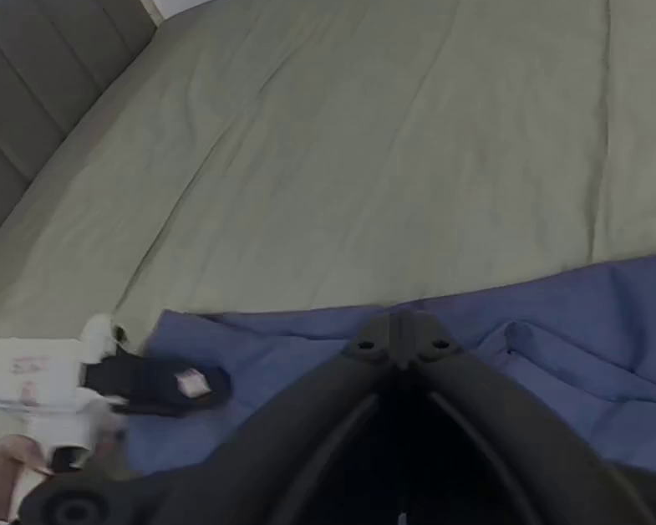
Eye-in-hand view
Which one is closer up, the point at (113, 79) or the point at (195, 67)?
the point at (195, 67)

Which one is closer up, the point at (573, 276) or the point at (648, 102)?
the point at (573, 276)

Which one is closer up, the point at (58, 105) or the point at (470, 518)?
the point at (470, 518)

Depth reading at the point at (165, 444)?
approx. 39.0 cm

